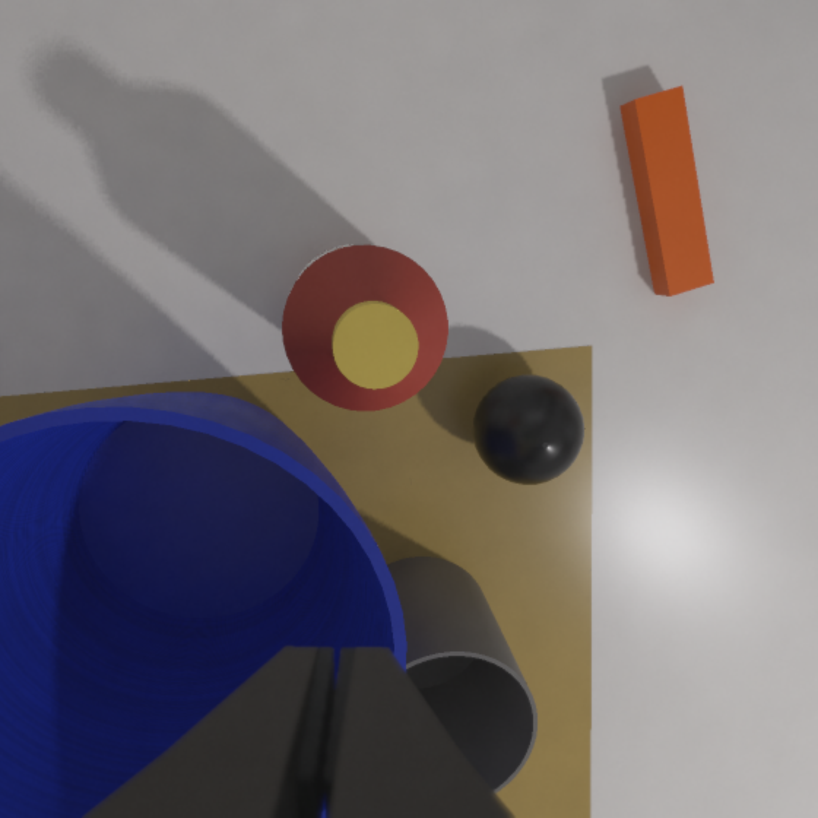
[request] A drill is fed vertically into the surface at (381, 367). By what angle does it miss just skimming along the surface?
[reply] approx. 90°
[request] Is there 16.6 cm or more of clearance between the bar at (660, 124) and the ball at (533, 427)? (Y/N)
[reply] N
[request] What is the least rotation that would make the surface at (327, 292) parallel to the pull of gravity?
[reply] approx. 35°
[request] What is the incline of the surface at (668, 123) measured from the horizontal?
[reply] approx. 0°
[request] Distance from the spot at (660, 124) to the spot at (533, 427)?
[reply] approx. 17.8 cm
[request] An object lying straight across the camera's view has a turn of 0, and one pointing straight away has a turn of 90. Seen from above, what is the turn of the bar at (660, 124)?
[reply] approx. 74°
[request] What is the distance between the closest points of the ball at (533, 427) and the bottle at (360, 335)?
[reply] approx. 5.1 cm
